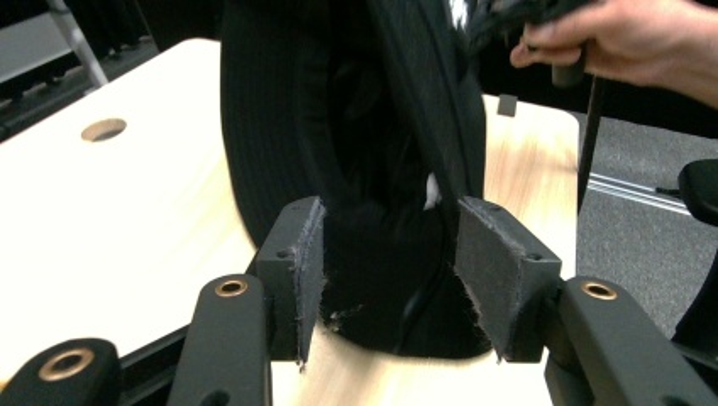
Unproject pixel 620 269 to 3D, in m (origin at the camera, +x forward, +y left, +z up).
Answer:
(1.073, -0.769, -0.196)

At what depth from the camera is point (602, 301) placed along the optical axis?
0.06 m

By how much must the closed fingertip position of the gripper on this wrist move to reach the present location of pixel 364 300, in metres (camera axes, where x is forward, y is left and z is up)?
(0.137, 0.006, -0.059)

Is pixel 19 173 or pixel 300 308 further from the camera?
pixel 19 173

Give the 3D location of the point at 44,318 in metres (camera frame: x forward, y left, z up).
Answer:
(0.269, 0.232, -0.085)

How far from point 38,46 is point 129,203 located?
1.73m

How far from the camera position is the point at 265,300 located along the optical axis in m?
0.07

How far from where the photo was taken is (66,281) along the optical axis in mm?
291

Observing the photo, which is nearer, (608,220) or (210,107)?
(210,107)

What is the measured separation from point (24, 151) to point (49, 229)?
145 millimetres

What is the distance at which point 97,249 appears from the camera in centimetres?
31.2

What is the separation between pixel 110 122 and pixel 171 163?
128mm

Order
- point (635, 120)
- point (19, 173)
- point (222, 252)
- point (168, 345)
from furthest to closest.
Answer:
point (635, 120) → point (19, 173) → point (222, 252) → point (168, 345)

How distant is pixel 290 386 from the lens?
238 millimetres

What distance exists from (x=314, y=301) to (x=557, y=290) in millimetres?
53

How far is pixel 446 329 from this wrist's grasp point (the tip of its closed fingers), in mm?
163

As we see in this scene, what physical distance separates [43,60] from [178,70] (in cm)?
151.7

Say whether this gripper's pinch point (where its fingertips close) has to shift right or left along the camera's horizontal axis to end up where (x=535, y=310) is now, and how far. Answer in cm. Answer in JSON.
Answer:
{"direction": "right", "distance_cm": 2.6}

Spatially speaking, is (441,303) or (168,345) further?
(441,303)

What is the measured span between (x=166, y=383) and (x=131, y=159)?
15.95 inches

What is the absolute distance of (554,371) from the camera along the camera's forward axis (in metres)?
0.07

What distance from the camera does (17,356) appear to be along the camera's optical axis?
251 millimetres

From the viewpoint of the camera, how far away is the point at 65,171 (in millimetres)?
381

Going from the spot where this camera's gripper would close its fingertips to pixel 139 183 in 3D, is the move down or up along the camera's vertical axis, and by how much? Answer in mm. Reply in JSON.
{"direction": "up", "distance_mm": 27}

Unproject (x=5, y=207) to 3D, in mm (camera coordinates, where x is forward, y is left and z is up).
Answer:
(346, 335, -4)

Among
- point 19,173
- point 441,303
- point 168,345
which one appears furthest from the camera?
point 19,173

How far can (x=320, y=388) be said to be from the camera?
0.24m
